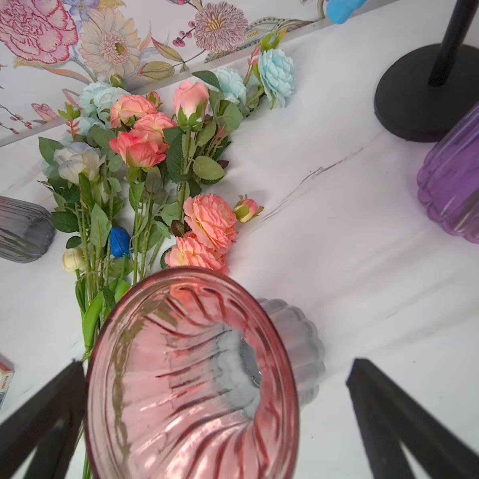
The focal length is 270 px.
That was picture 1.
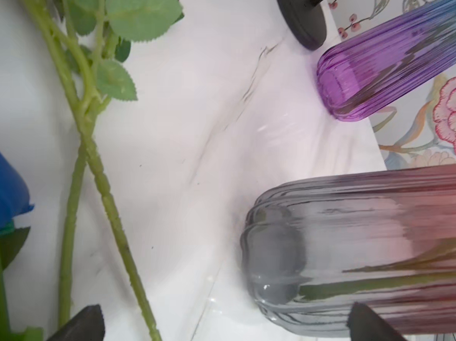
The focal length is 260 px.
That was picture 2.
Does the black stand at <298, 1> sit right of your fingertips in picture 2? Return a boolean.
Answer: true
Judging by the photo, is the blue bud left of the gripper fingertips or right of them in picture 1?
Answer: left
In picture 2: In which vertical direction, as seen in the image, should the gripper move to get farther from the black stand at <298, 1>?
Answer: down
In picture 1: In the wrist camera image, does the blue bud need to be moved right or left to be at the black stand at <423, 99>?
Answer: right
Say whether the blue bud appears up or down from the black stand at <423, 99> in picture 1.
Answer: down
